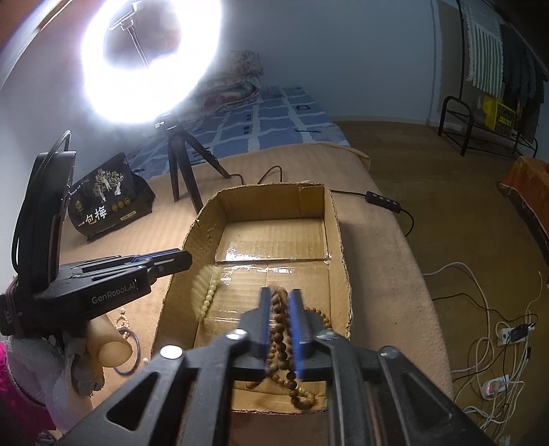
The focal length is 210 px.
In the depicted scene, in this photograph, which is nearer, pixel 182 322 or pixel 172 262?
pixel 172 262

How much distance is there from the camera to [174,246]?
0.336 meters

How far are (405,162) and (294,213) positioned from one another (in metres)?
1.034

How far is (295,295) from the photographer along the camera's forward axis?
0.111 metres

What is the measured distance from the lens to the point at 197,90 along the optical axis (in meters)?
0.815

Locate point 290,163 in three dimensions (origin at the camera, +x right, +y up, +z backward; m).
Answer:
(0.031, 0.163, -0.441)

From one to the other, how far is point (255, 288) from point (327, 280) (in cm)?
8.9

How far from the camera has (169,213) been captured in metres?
0.403

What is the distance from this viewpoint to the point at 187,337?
20.9 centimetres

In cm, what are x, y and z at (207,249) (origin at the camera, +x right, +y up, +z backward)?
(-9.5, -1.5, -28.0)

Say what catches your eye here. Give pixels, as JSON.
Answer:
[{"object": "brown bead necklace", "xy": [280, 329]}, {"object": "cream bead string", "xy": [202, 292]}]

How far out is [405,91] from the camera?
1.155m

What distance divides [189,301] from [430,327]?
295 millimetres

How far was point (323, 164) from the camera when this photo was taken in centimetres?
42.7

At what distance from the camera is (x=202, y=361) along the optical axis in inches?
2.47

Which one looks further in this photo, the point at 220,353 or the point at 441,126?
the point at 441,126

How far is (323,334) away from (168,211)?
42.4 centimetres

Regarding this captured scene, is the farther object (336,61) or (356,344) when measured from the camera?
(336,61)
